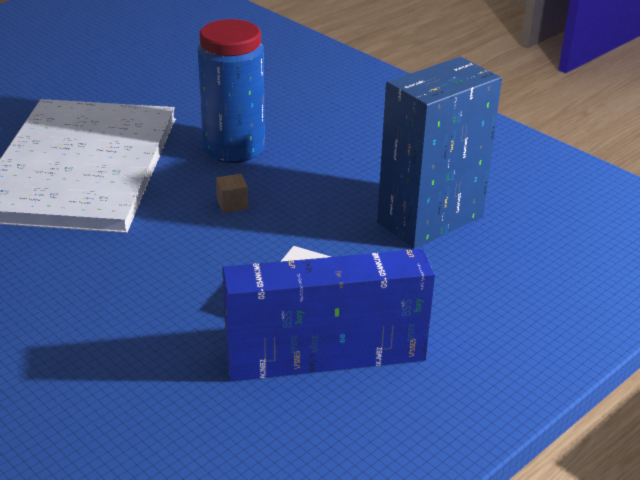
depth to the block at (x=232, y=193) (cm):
103.3
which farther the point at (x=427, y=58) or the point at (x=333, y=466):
point at (x=427, y=58)
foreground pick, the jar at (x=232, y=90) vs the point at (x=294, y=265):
point at (x=294, y=265)
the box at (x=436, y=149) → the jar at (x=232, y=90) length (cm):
24.7
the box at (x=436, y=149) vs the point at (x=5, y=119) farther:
point at (x=5, y=119)
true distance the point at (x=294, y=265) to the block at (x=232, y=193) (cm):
23.8
